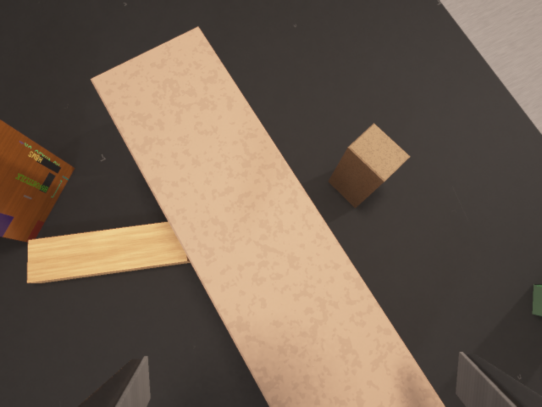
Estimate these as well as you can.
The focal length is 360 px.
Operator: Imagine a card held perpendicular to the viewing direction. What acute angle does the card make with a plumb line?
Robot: about 76 degrees
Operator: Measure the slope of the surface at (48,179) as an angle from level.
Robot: about 90 degrees
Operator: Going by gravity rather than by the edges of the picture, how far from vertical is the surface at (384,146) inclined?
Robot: about 90 degrees
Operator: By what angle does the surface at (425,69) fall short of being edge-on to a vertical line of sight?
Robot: about 90 degrees
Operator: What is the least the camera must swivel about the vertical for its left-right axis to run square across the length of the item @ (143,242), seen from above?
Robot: about 78 degrees
